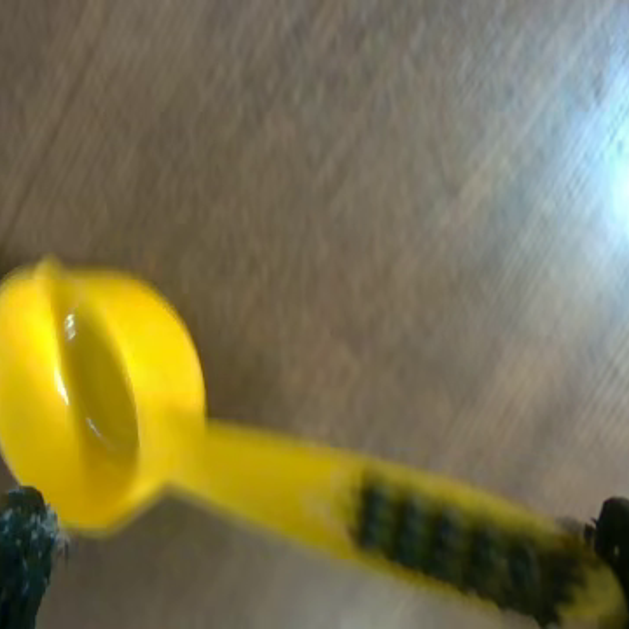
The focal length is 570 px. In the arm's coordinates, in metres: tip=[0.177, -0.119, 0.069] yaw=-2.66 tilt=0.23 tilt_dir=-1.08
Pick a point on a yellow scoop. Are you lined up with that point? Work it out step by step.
Yellow scoop: at (110, 442)
Going straight down, the gripper lands at: (327, 374)
Offset right in the image: about -0.063 m
Offset up in the image: about -0.018 m
Image right, in the arm's axes = (cos(yaw), sin(yaw)) = (cos(-2.66), sin(-2.66)) = (-0.886, -0.463)
Image up, in the arm's axes = (-sin(yaw), cos(yaw)) = (0.463, -0.886)
Move = offset right * image right + offset up * image up = -0.063 * (-0.886, -0.463) + (-0.018) * (0.463, -0.886) = (0.047, 0.045) m
New position = tip + move = (0.177, -0.119) + (0.047, 0.045) = (0.224, -0.074) m
Length of the move = sqrt(0.047^2 + 0.045^2) = 0.065 m
Lined up (within 0.02 m)? 0.065 >= 0.02, so no
